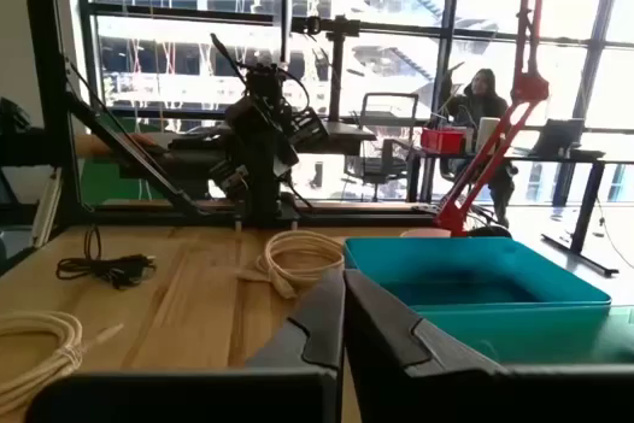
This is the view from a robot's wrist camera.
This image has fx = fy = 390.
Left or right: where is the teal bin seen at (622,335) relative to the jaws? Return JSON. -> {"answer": "right"}
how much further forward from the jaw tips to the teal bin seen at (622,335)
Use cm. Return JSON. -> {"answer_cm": 23.9}
